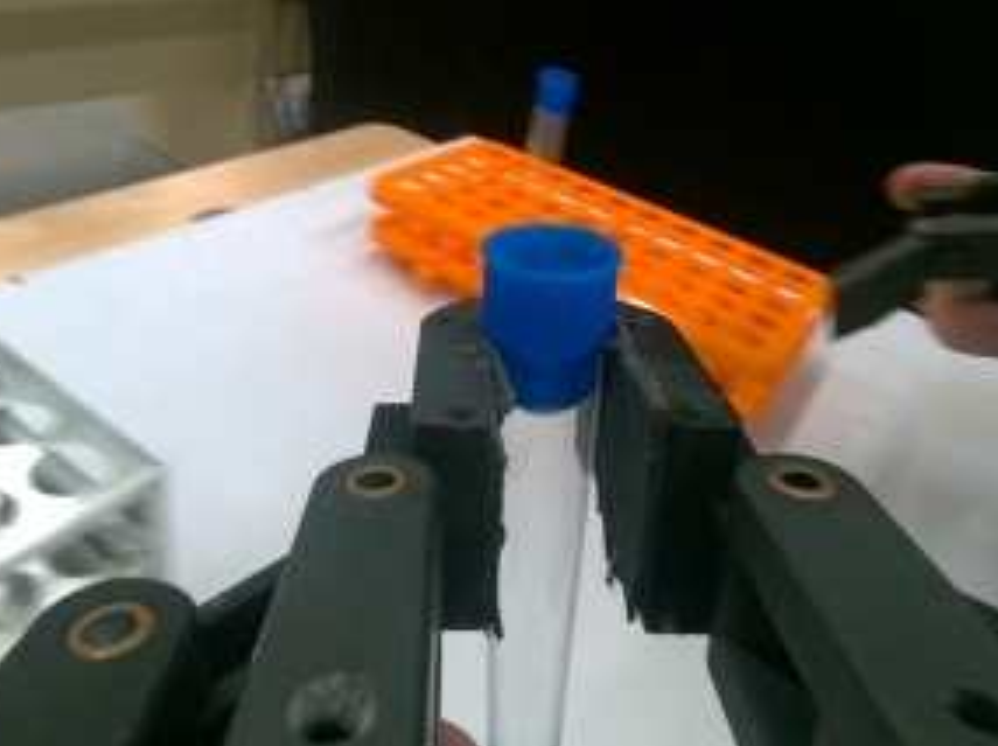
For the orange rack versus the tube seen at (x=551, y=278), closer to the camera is the tube.
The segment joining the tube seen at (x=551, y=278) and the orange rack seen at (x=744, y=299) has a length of thirty-two centimetres.
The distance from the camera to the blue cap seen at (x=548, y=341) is ten centimetres.
